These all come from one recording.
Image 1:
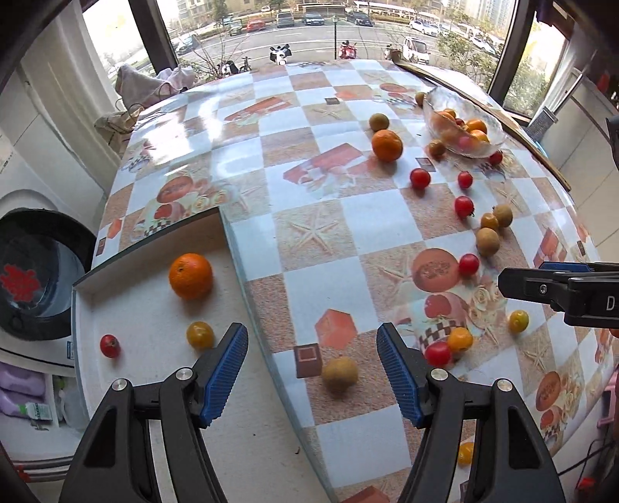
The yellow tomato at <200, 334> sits 15.9 cm from the camera.
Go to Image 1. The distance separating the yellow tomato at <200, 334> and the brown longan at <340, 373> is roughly 10.4 cm.
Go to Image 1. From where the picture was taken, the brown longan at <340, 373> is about 14.6 cm away.
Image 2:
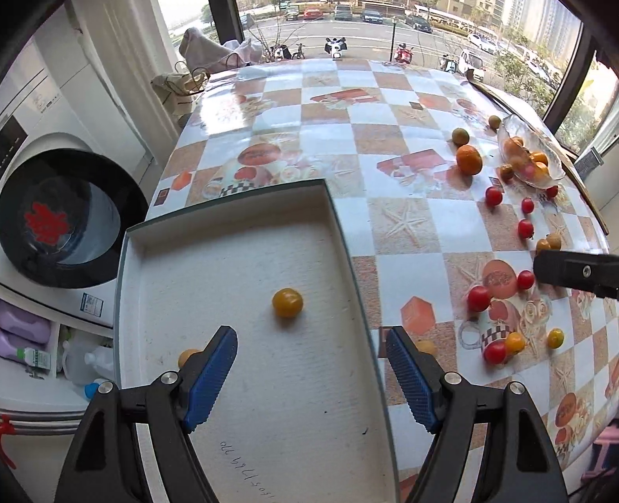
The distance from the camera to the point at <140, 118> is 72.1 cm.
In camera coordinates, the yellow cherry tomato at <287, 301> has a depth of 17.0 cm.
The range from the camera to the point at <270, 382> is 16.1 cm.
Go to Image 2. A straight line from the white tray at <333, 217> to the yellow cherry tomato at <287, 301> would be 7.7 cm long.
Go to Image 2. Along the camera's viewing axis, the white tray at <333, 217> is 19.5 cm out.
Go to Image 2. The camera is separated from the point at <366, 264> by 20.3 cm.
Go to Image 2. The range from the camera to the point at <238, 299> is 19.2 cm.
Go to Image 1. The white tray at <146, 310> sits 18.6 cm from the camera.
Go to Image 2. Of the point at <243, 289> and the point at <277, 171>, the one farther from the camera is the point at <277, 171>.
